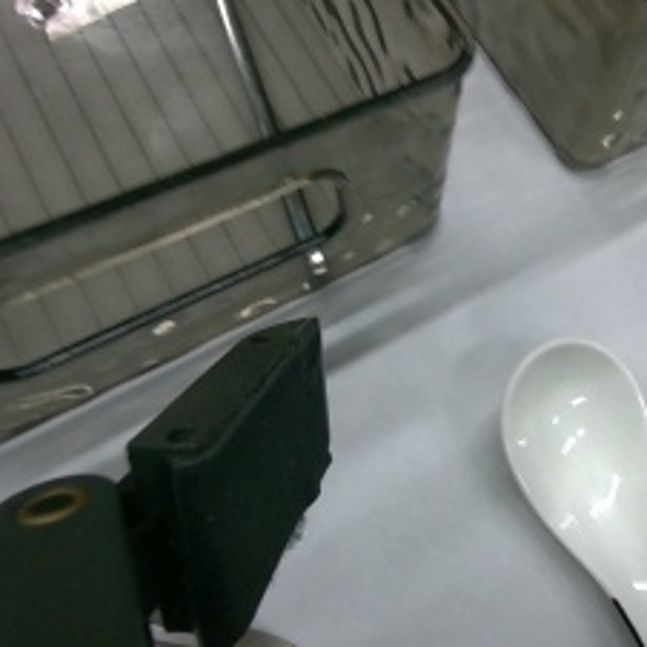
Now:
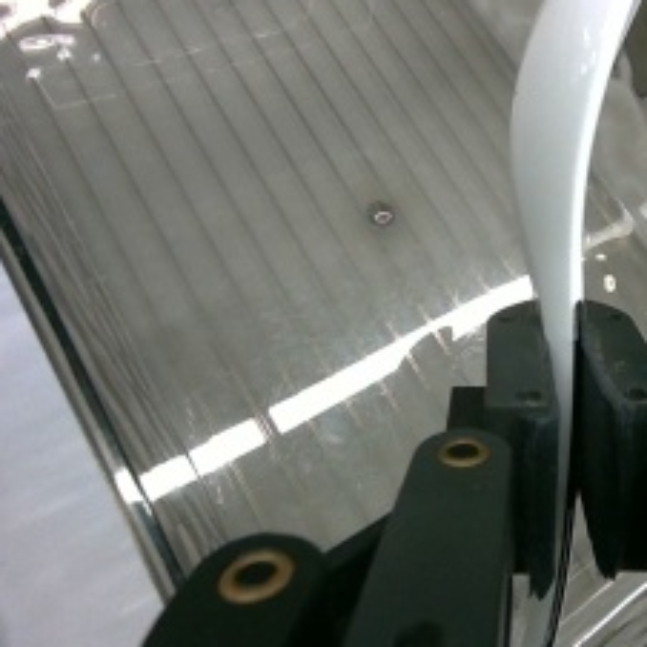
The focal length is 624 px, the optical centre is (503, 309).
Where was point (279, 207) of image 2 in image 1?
out of view
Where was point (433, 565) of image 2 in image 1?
on the gripper
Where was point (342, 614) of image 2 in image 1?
on the gripper
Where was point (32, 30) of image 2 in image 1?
out of view
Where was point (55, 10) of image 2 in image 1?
out of view
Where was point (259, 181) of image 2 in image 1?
out of view
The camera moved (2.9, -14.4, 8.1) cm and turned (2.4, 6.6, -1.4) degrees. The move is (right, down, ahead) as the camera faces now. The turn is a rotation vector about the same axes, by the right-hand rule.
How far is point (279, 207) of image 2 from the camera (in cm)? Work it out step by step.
Same point in image 1: out of view, so can't triangulate
Depth by eye ≈ 17.9 cm
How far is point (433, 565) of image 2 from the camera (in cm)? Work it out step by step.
Same point in image 1: it moves with the camera, so can't triangulate
Depth by eye ≈ 5.4 cm
